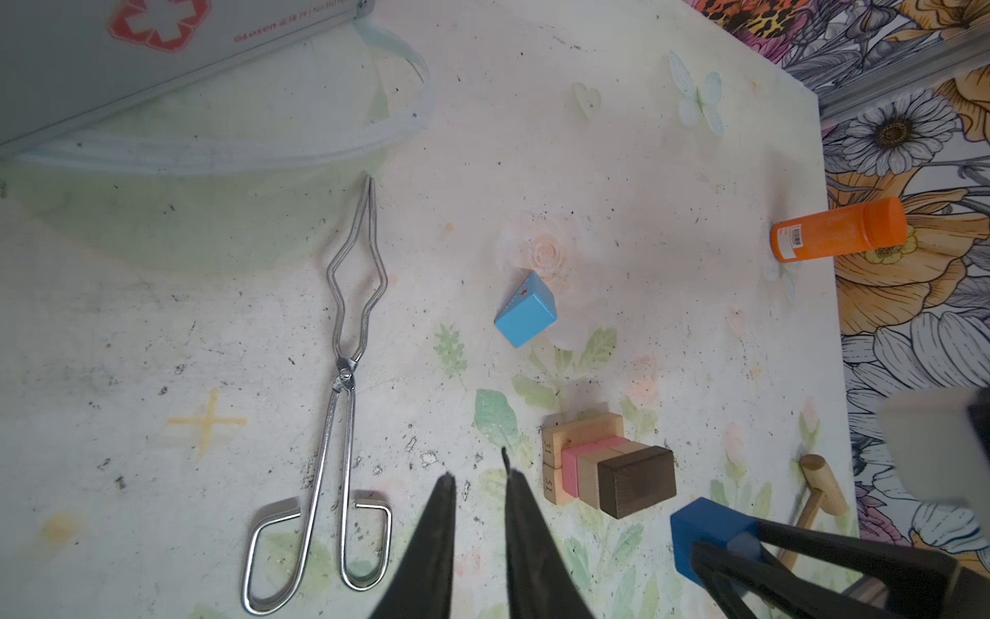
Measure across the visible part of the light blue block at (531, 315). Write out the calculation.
Real size ≈ 3.4 cm
Edges: (512, 296), (545, 329)
Apparent size = √((545 − 512)² + (329 − 296)²) = 47 px
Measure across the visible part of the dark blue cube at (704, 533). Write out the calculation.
Real size ≈ 4.2 cm
Edges: (674, 563), (730, 508)
Apparent size = √((730 − 674)² + (563 − 508)²) = 78 px
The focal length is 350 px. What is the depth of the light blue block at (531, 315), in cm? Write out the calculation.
Depth = focal length × real size ÷ apparent size = 350 × 3.4 ÷ 47 = 25.3 cm
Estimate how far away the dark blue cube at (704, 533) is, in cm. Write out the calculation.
Depth = focal length × real size ÷ apparent size = 350 × 4.2 ÷ 78 = 18.8 cm
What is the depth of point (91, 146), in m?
0.172
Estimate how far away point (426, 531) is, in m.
0.073
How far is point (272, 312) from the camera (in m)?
0.200
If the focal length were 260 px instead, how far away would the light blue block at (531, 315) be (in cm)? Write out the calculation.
Depth = focal length × real size ÷ apparent size = 260 × 3.4 ÷ 47 = 18.8 cm
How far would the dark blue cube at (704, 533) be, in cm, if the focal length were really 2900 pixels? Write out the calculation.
Depth = focal length × real size ÷ apparent size = 2900 × 4.2 ÷ 78 = 156.2 cm
